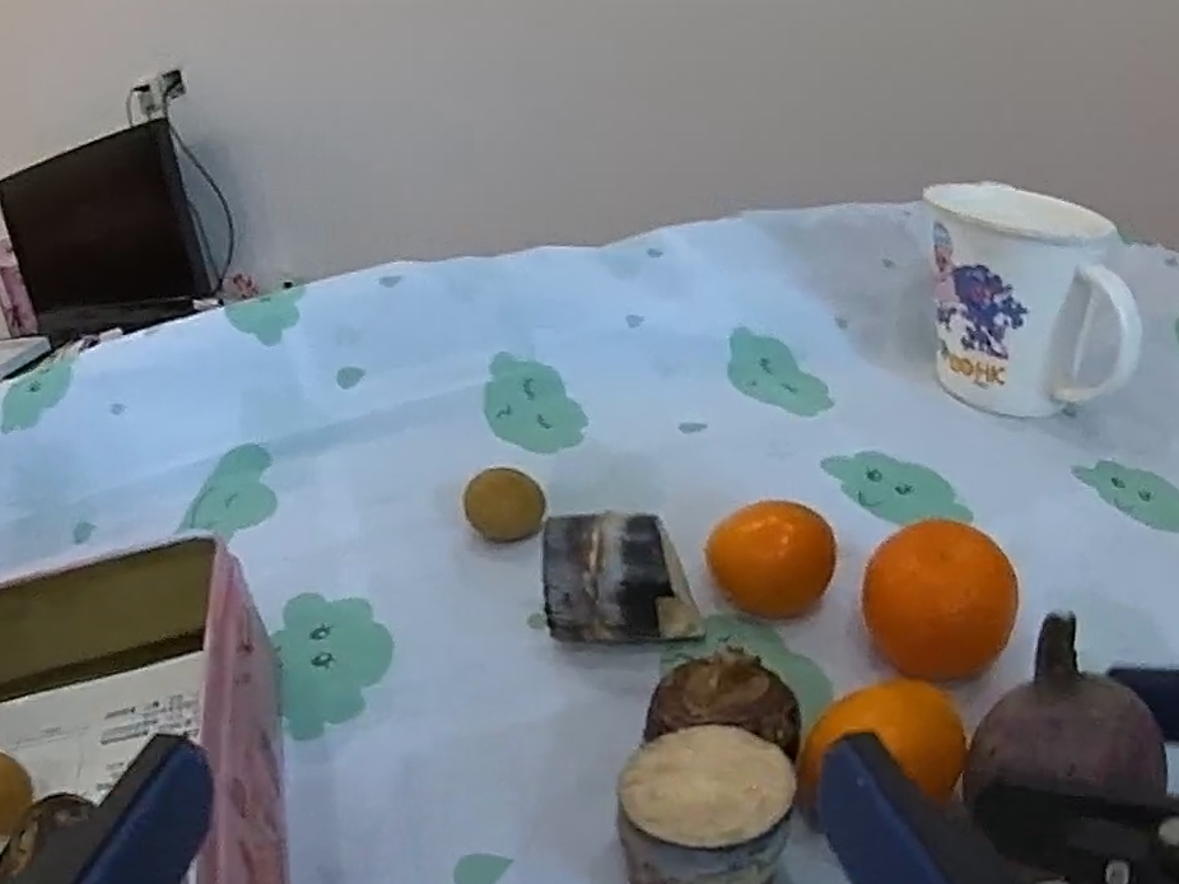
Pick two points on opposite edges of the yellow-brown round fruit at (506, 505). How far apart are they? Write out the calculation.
True span ≈ 2.9 cm
Opposite edges: (464, 505), (545, 505)
Span in pixels = 545 - 464 = 81 px
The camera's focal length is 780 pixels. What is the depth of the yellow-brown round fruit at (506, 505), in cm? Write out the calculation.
Distance = focal length · true span / span in pixels = 780 · 2.9 / 81 = 27.9 cm
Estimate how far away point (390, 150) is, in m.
1.379
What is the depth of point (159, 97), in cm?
146.9
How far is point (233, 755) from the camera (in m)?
0.163
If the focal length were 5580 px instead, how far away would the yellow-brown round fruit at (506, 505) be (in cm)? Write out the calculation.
Distance = focal length · true span / span in pixels = 5580 · 2.9 / 81 = 199.8 cm
